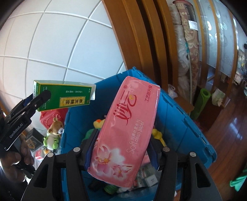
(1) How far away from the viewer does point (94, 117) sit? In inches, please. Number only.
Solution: 23.9
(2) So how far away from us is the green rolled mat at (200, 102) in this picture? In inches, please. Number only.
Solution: 33.7
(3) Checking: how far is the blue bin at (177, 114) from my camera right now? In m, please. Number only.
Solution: 0.235
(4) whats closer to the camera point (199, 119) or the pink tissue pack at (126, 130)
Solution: pink tissue pack at (126, 130)
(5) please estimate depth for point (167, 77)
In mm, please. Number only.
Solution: 812
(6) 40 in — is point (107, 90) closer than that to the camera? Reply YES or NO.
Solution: YES
